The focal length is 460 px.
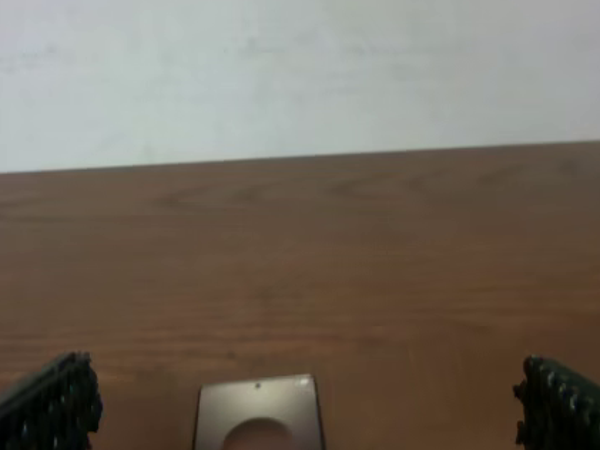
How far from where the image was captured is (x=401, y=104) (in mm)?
628

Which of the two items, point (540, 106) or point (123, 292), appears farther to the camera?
point (540, 106)

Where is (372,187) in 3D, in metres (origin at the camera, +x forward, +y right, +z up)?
(0.560, 0.089, 0.046)

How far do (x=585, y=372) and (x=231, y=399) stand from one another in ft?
0.825

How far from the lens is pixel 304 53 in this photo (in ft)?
1.862

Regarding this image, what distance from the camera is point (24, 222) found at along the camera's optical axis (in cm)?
48.0

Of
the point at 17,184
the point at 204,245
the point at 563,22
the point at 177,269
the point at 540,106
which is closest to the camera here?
the point at 177,269

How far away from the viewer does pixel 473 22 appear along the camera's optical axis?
0.588m

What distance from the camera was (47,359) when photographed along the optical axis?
0.331 metres

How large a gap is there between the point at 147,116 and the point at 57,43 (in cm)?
11.9

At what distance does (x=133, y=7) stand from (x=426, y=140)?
414 millimetres

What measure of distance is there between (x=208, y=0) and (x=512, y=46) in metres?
0.404

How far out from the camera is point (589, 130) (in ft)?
2.328

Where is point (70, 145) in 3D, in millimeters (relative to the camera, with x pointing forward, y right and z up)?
(573, -280, 97)

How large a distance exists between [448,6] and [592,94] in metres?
0.288

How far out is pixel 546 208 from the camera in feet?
1.732

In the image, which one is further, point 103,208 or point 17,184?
point 17,184

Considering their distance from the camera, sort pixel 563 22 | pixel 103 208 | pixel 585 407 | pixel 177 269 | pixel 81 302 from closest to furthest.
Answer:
pixel 585 407, pixel 81 302, pixel 177 269, pixel 103 208, pixel 563 22

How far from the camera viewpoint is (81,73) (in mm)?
534

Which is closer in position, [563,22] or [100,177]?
[100,177]

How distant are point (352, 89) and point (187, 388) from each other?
0.433m

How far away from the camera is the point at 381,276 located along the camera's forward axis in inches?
16.31

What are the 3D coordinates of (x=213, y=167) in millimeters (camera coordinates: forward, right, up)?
(596, -110, 74)
